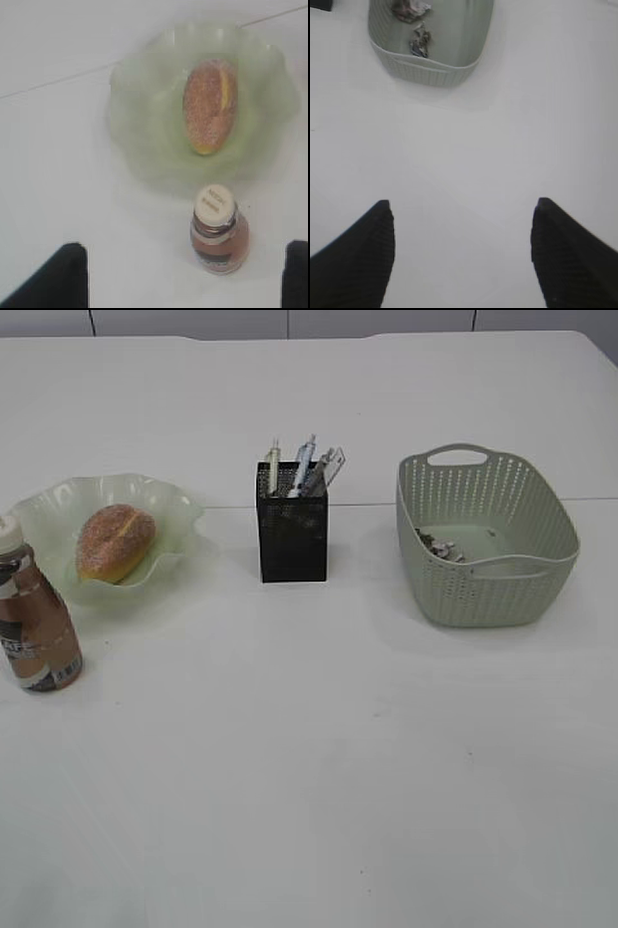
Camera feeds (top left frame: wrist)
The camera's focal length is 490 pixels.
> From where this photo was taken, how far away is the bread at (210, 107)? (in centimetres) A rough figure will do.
I'd estimate 54 cm.
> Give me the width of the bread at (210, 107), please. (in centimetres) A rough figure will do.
6 cm or so.
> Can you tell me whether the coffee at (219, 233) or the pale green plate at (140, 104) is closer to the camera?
the coffee
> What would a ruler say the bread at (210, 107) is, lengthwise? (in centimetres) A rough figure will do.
Estimated 11 cm.
